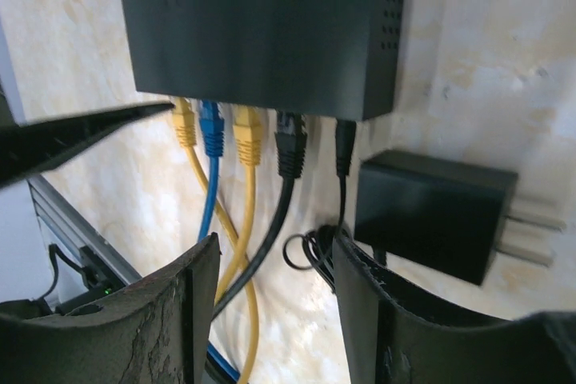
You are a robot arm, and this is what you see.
The black power adapter at pixel (434, 212) lies to the gripper's right.
Right now, the box at pixel (266, 48) is 0.080 m from the gripper tips.
The distance between the camera and the black power adapter at pixel (434, 212) comes out to 0.115 m.
